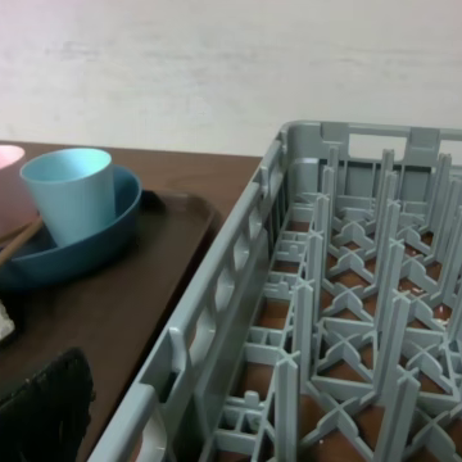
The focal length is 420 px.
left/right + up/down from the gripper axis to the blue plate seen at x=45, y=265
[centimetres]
19.7cm left / 9.6cm down

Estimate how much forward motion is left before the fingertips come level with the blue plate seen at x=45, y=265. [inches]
8.8in

